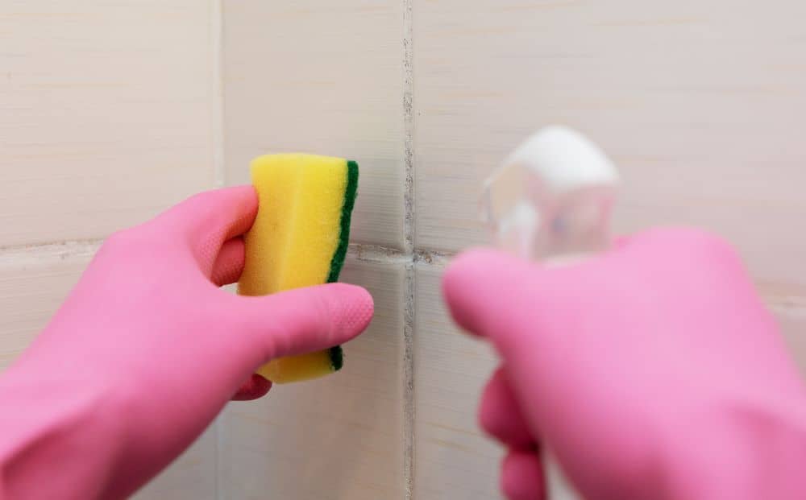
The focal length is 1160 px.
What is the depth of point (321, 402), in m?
0.525
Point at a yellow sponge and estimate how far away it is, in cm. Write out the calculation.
Position in the image: (299, 241)
Edges: (289, 381), (304, 155)
Size in pixels = sqrt((304 - 289)^2 + (381 - 155)^2) = 226 px
Physical size: about 9.0 cm
Depth = focal length * physical size / size in pixels = 1160 * 9.0 / 226 = 46.2 cm
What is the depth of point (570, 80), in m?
0.431
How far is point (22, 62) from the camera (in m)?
0.490
